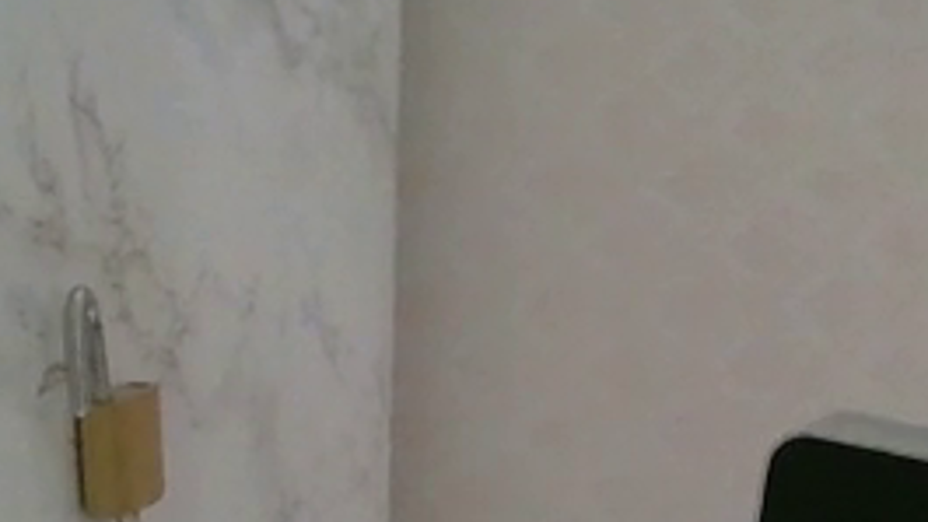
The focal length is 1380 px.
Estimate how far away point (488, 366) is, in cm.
73.1
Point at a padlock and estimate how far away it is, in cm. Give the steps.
Pixel: (120, 432)
Endpoints: (120, 387), (120, 516)
Size in pixels = 516 − 387 = 129 px
Physical size ≈ 2.7 cm
Distance = focal length × physical size ÷ size in pixels = 1380 × 2.7 ÷ 129 = 28.9 cm
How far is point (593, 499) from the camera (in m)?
0.727
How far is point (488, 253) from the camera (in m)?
0.735
